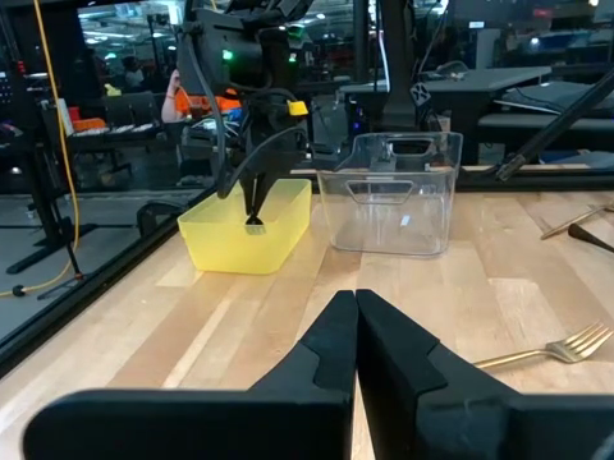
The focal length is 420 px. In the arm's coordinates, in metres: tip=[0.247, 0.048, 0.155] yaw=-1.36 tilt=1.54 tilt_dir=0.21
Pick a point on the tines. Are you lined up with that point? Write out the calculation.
Tines: pixel (255, 228)
Spot straight below the gripper: below the image
Offset right in the image ≈ -0.082 m
Offset up in the image ≈ 0.341 m
Image right, in the arm's axes = (cos(yaw), sin(yaw)) = (cos(-1.36), sin(-1.36)) = (0.209, -0.978)
Image up, in the arm's axes = (-sin(yaw), cos(yaw)) = (0.978, 0.209)
Move = offset right × image right + offset up × image up = -0.082 × (0.209, -0.978) + 0.341 × (0.978, 0.209) = (0.316, 0.151) m
New position = tip + move = (0.247, 0.048) + (0.316, 0.151) = (0.563, 0.199) m
Distance to move = √(0.316² + 0.151²) = 0.350 m
Lined up (within 0.02 m)? 0.350 ≥ 0.02, so no
